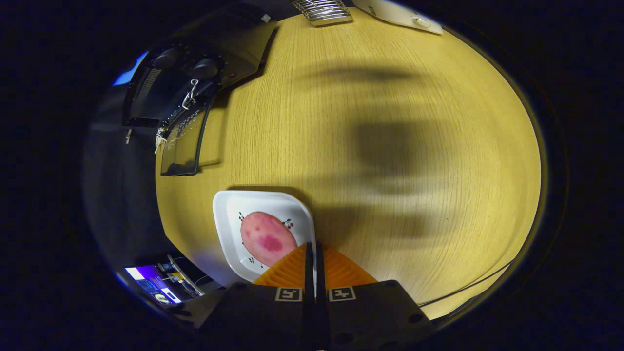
Query: Give the pixel coordinates of the white square plate. Answer "skip" if you can't see it.
Result: (229,215)
